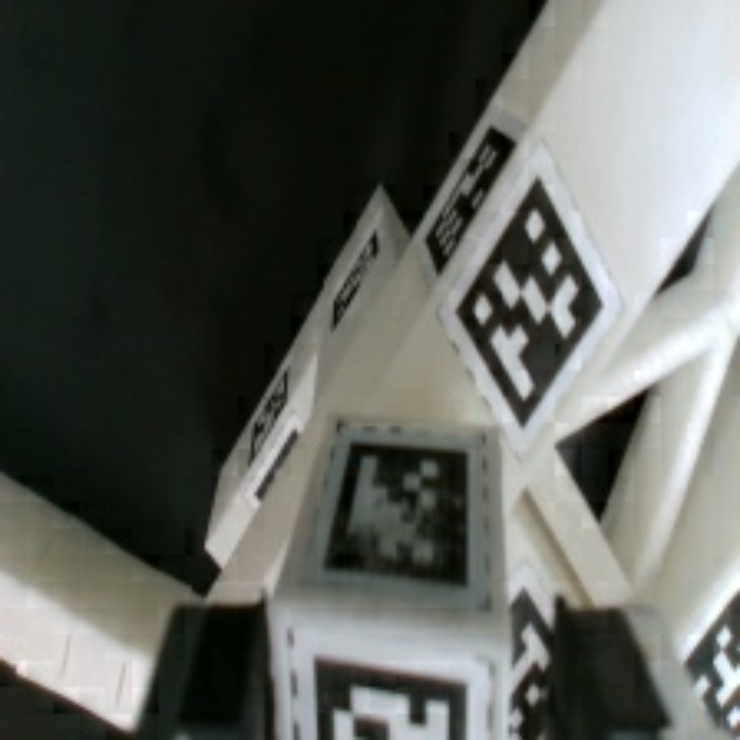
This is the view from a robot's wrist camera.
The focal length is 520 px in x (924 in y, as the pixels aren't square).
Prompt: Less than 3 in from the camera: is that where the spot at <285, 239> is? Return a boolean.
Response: False

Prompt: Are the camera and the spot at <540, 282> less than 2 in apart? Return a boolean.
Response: False

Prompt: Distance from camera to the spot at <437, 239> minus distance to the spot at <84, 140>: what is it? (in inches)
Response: -2.9 in.

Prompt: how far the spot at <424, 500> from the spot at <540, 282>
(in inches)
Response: 1.4 in.

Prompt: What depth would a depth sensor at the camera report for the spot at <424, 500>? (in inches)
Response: 3.1 in.

